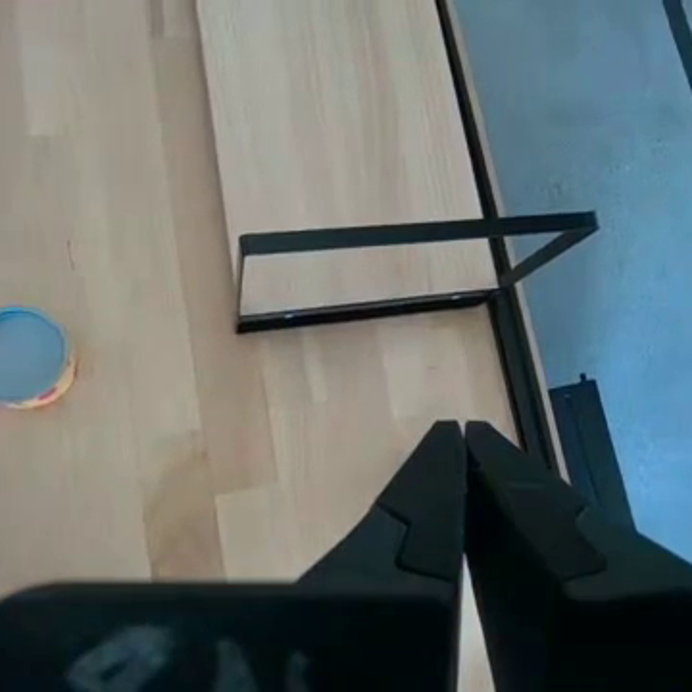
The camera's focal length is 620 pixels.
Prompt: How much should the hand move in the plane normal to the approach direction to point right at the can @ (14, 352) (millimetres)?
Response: left 255 millimetres and down 92 millimetres

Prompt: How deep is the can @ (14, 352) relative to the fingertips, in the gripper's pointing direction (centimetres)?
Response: ~27.6 centimetres

